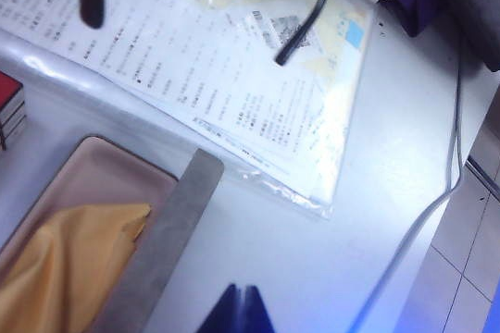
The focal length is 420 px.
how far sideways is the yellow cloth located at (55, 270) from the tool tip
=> left: 111 millimetres
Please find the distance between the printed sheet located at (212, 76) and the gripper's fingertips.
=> 222 millimetres
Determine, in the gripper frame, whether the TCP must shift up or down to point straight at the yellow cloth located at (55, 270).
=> down
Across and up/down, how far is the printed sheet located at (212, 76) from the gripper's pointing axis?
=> left: 44 millimetres / down: 38 millimetres
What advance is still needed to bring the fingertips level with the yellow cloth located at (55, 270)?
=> 89 millimetres
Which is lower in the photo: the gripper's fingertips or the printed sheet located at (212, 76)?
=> the gripper's fingertips
